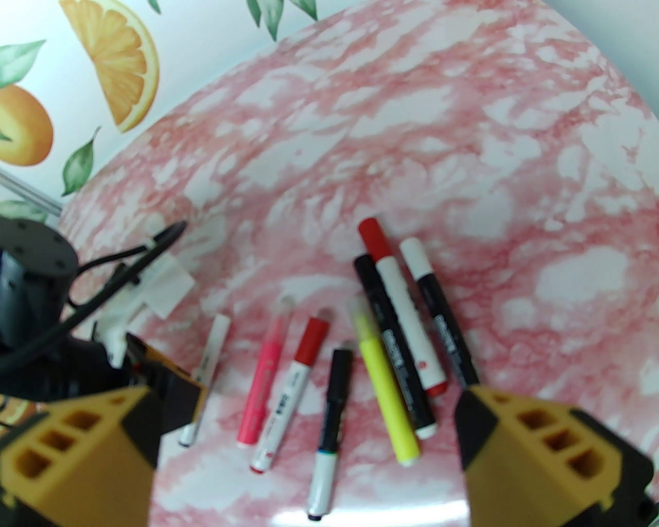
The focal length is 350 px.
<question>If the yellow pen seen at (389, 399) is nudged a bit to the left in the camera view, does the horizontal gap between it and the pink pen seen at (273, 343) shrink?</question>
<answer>yes</answer>
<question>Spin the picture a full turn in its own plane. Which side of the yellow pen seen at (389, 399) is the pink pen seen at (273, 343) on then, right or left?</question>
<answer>left</answer>
